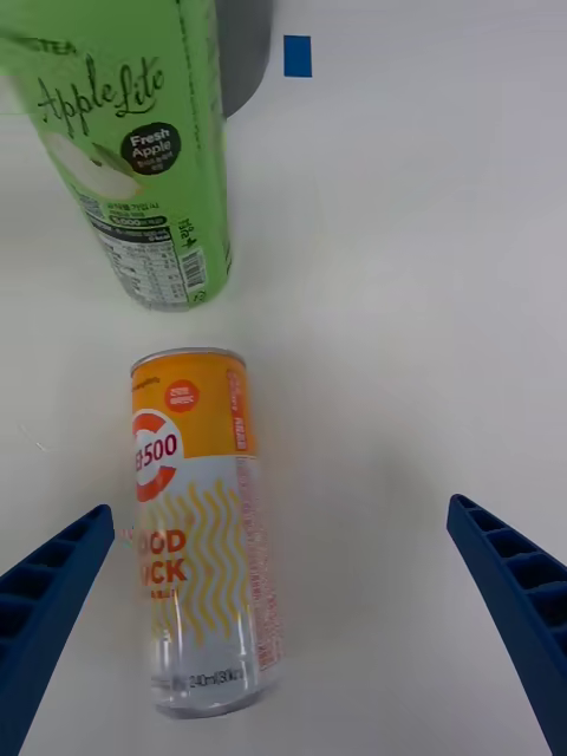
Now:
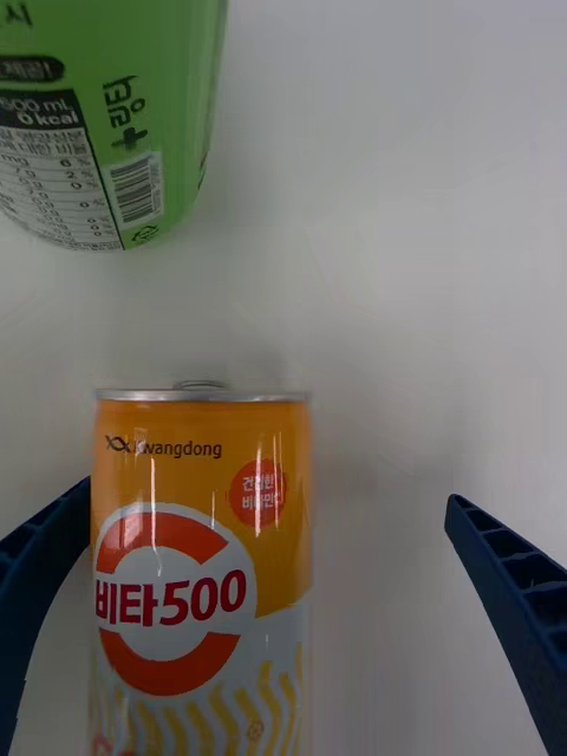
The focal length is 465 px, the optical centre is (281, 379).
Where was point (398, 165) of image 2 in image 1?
[345, 247]
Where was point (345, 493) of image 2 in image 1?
[330, 439]
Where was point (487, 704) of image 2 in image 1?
[455, 591]
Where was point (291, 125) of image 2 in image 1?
[278, 235]
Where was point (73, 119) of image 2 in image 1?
[168, 237]
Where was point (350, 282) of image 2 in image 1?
[321, 314]
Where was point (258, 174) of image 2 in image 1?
[261, 262]
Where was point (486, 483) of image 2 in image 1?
[430, 431]
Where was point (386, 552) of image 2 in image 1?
[363, 477]
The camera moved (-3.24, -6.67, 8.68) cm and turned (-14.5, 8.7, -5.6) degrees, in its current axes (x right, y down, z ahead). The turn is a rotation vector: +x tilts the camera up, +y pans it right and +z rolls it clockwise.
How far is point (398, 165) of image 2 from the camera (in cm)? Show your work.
Same point in image 1: (345, 247)
Lens distortion: small
With the camera's turn undone = (345, 247) rotated by (14.5, -8.7, 5.6) degrees = (297, 114)
Parallax in x = 297 - 398 = -101 px
Pixels from centre = 297 - 281 = 16 px
Depth = (focal length * move right - pixels from centre * move ahead) / parallax = (465 * (-3.24) - 16 * 8.68) / (-101) = (-1506.6 - 138.88) / (-101) = -1645.48 / (-101) = 16.3 cm
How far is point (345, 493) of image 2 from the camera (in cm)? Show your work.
Same point in image 1: (330, 439)
Lens distortion: small
With the camera's turn undone = (330, 439) rotated by (14.5, -8.7, 5.6) degrees = (259, 322)
Parallax in y = 322 - 493 = -171 px
Pixels from centre = 322 - 379 = -57 px
Depth = (focal length * move down - pixels from centre * move ahead) / parallax = (465 * (-6.67) - (-57) * 8.68) / (-171) = (-3101.55 - (-494.76)) / (-171) = -2606.79 / (-171) = 15.2 cm
